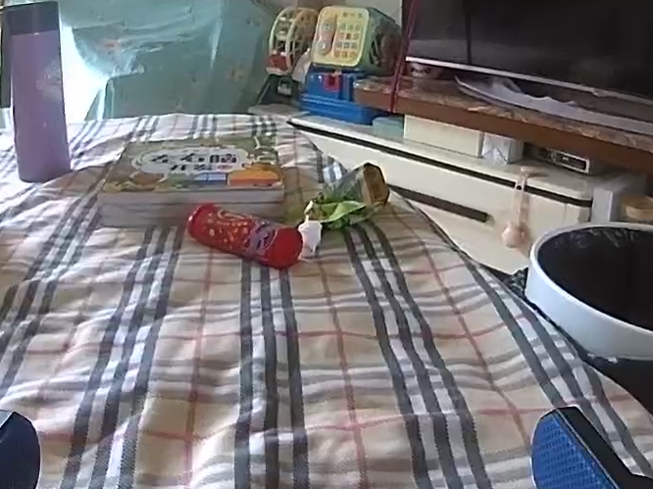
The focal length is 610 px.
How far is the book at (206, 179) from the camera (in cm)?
54.9
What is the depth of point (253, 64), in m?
1.98
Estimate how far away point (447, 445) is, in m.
0.26
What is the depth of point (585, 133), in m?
1.15
